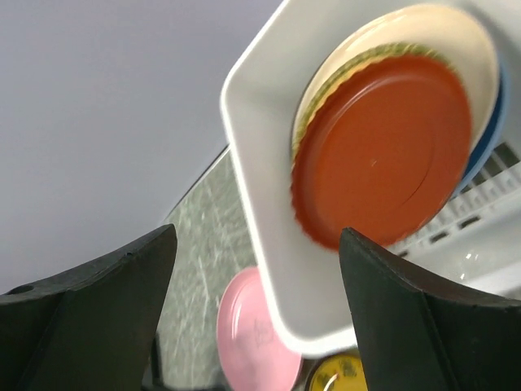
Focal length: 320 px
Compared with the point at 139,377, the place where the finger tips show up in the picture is higher.
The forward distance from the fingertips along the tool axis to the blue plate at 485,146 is 10cm.
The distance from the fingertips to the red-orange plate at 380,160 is 17cm.
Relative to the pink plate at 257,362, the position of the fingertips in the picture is higher.
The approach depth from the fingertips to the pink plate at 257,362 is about 4cm.
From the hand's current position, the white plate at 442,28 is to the right.
